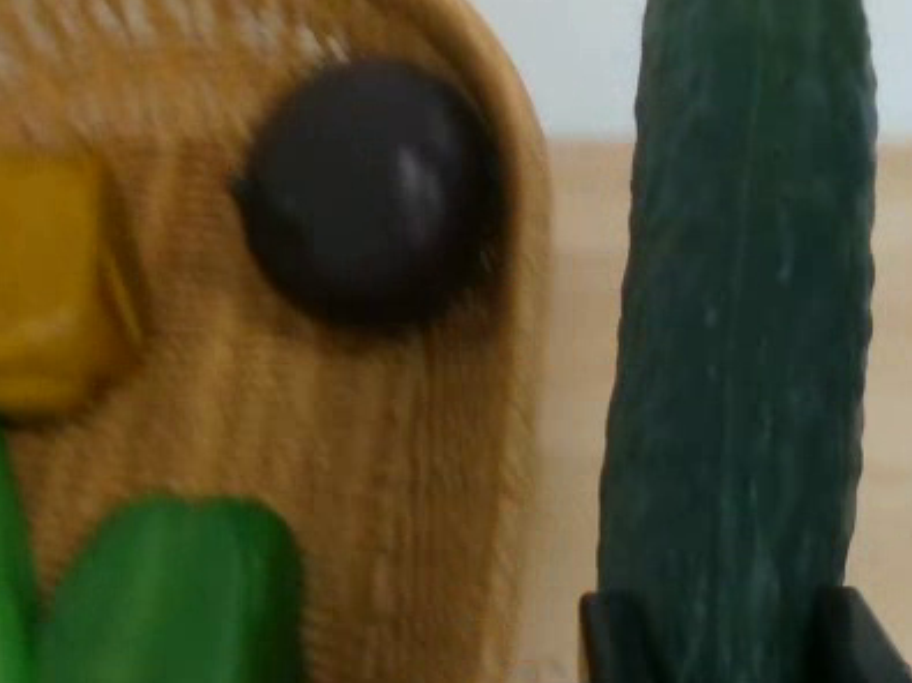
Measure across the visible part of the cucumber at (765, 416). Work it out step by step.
Real size ≈ 3.5 cm
Opposite edges: (613, 405), (859, 424)
Size in pixels = √((859 - 613)² + (424 - 405)²) = 247 px
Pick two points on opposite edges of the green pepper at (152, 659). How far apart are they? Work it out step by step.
Real size ≈ 6.9 cm
Opposite edges: (40, 659), (301, 659)
Size in pixels = 301 - 40 = 261 px
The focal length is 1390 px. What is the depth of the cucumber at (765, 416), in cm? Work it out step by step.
Depth = focal length × real size / size in pixels = 1390 × 3.5 / 247 = 19.7 cm
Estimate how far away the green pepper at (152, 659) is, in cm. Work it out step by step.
Depth = focal length × real size / size in pixels = 1390 × 6.9 / 261 = 36.7 cm
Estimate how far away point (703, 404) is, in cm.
19.3
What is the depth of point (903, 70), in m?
0.491
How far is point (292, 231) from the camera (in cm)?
40.7
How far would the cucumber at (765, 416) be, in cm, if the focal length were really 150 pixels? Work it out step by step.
Depth = focal length × real size / size in pixels = 150 × 3.5 / 247 = 2.1 cm
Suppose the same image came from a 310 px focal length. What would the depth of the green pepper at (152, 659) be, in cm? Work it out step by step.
Depth = focal length × real size / size in pixels = 310 × 6.9 / 261 = 8.2 cm
